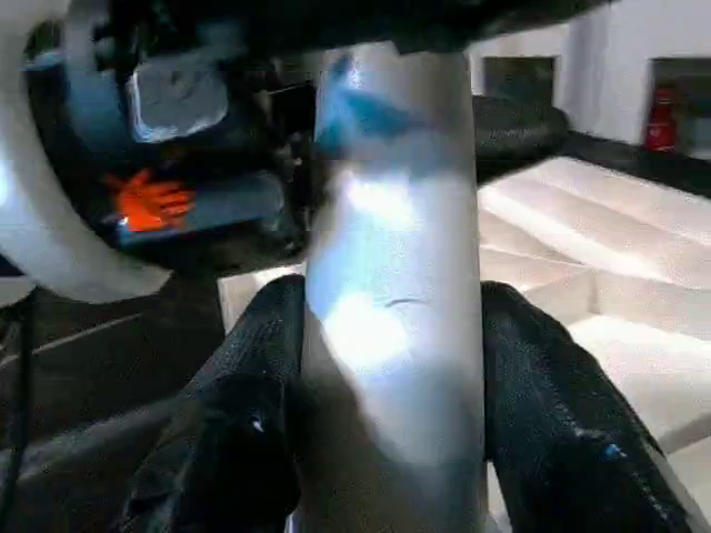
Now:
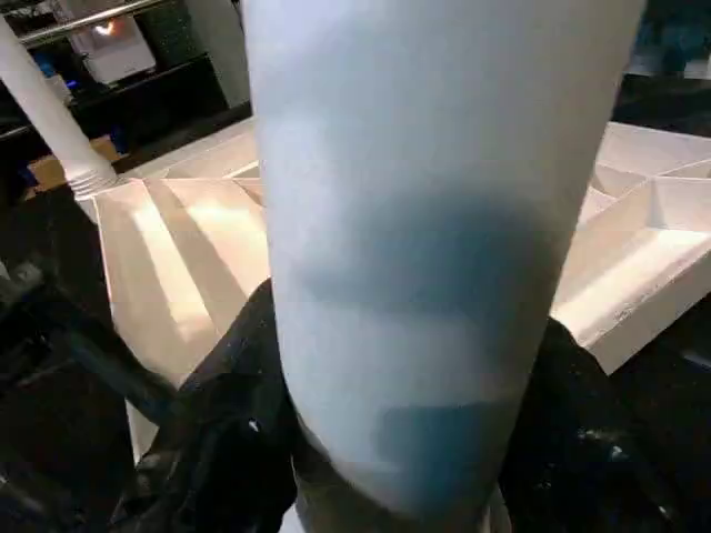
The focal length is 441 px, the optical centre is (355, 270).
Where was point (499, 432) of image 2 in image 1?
on the gripper
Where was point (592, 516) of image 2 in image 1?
on the gripper
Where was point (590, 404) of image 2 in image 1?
on the gripper
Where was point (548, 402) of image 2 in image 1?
on the gripper
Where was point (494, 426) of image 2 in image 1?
on the gripper
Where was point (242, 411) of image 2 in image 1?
on the gripper
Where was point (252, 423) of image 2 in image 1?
on the gripper
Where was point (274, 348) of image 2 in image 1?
on the gripper
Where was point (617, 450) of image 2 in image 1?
on the gripper
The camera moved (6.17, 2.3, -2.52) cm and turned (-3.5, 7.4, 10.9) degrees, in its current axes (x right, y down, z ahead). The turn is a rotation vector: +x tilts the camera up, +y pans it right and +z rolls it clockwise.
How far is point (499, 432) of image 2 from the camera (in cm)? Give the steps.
Match in image 1: it moves with the camera, so can't triangulate
Depth by eye ≈ 6.8 cm
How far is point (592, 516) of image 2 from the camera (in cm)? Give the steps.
Match in image 1: it moves with the camera, so can't triangulate
Depth by eye ≈ 6.1 cm
